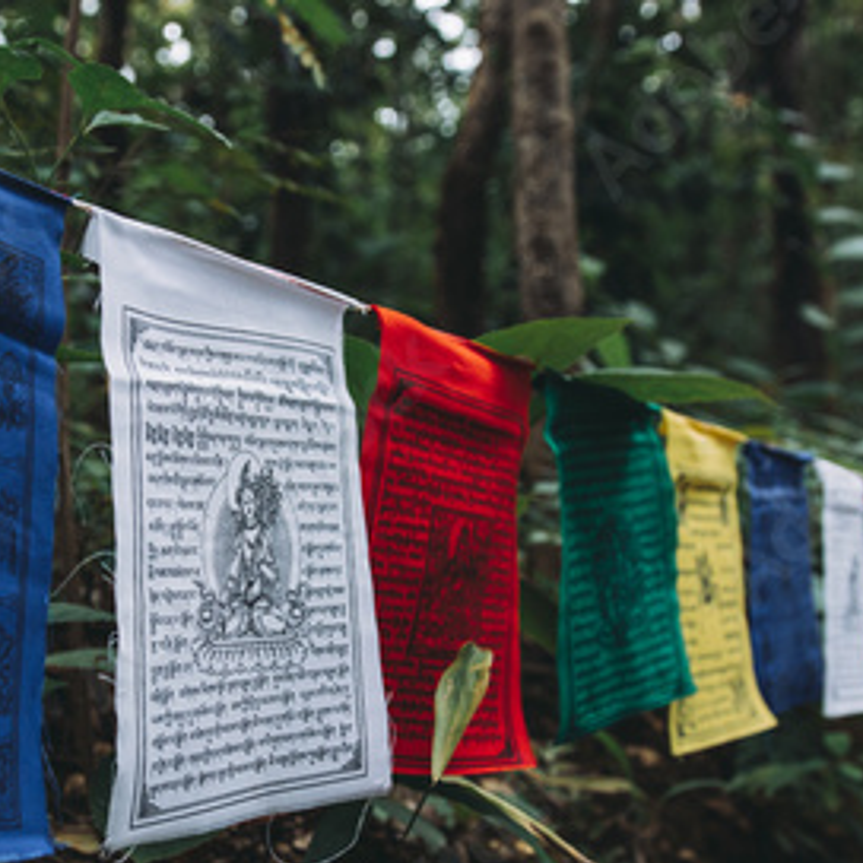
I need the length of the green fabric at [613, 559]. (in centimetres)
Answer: 20.5
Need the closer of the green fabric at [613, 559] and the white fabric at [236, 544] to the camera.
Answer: white fabric
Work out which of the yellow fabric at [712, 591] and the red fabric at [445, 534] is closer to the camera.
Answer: red fabric
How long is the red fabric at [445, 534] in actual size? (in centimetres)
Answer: 23.7
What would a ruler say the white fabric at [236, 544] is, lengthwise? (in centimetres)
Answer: 25.7
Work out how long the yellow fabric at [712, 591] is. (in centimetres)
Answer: 22.0
